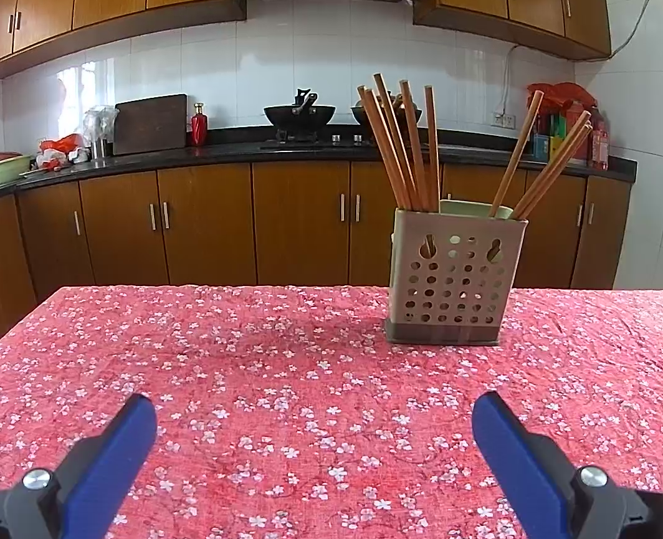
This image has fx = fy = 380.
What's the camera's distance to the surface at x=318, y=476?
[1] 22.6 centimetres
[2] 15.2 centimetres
1

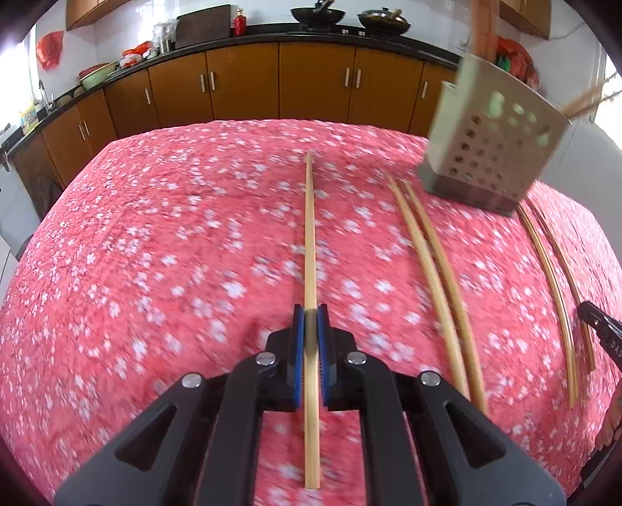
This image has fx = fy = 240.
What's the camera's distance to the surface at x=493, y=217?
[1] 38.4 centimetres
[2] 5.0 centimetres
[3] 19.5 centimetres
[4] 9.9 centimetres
3

